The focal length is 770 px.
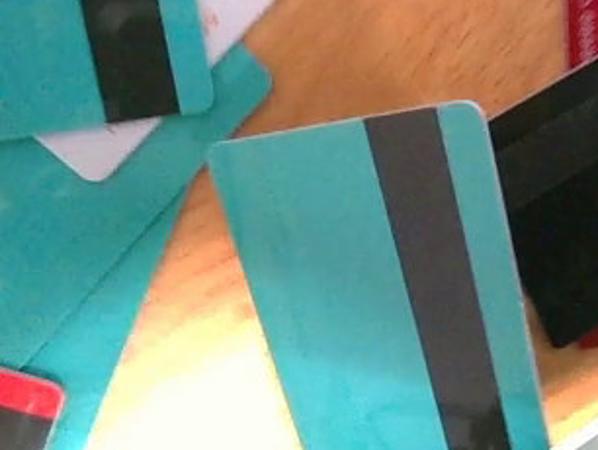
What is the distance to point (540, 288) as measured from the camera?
160 mm

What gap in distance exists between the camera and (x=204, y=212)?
0.145 m

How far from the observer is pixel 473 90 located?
0.149 m

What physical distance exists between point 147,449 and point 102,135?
61 millimetres

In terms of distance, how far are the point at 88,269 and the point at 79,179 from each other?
16 mm

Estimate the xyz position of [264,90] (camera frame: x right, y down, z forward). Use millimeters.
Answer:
(-6, -24, 142)

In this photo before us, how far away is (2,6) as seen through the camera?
133 mm

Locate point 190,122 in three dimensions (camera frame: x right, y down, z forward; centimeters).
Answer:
(-1.9, -1.8, 14.1)

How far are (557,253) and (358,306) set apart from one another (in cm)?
5.7

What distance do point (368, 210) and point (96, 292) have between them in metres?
0.056

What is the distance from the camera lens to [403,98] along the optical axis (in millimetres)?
148

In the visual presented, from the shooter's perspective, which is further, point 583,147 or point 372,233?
point 583,147

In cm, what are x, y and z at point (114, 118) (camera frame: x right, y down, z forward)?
(-3.1, -1.8, 13.8)

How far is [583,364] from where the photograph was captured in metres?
0.167

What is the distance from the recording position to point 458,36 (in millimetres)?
147

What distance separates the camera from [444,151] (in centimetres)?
10.5

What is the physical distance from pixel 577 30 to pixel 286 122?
61mm

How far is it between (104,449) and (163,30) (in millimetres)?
79

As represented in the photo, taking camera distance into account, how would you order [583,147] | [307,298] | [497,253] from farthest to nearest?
[583,147] → [307,298] → [497,253]

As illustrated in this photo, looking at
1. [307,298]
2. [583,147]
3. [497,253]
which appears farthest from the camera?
[583,147]

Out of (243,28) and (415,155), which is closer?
(415,155)

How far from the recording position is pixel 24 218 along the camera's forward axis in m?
0.139

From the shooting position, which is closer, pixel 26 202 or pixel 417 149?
pixel 417 149
